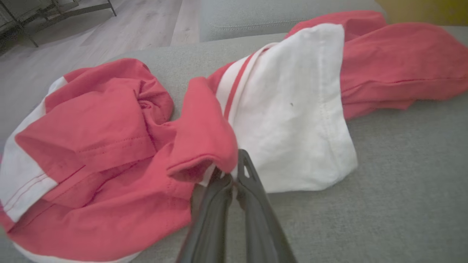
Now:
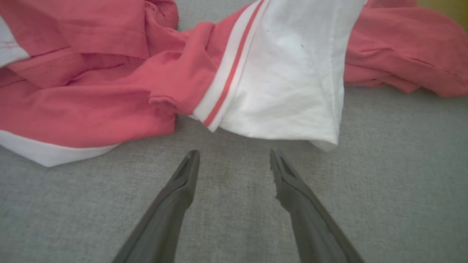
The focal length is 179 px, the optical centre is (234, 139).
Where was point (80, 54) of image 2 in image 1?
[99, 172]
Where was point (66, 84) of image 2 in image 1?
[92, 198]
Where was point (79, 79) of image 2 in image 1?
[102, 189]
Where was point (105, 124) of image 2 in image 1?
[132, 230]
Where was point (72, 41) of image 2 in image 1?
[90, 163]
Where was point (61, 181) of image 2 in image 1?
out of view
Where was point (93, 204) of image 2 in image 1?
out of view
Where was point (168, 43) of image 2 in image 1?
[168, 136]
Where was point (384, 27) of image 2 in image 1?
[360, 61]
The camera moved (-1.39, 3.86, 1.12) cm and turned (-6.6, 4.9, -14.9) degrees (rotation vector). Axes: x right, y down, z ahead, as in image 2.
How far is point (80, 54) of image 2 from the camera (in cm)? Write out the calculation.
Same point in image 1: (99, 172)
Lens distortion: too large to triangulate
Depth by eye ≈ 11.9 cm
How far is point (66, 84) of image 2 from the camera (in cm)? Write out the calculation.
Same point in image 1: (92, 198)
Lens distortion: too large to triangulate
Depth by eye ≈ 12.4 cm
